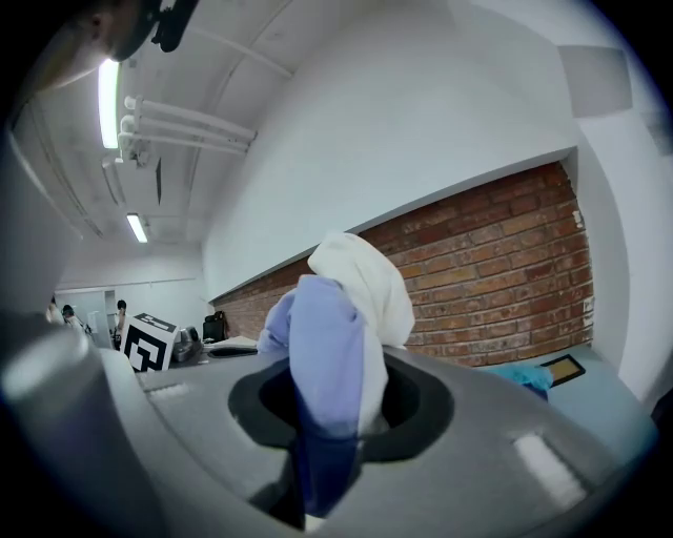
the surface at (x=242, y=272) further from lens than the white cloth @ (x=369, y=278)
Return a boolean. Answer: true
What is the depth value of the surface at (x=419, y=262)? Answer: 60 cm
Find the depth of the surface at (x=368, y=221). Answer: 59 cm
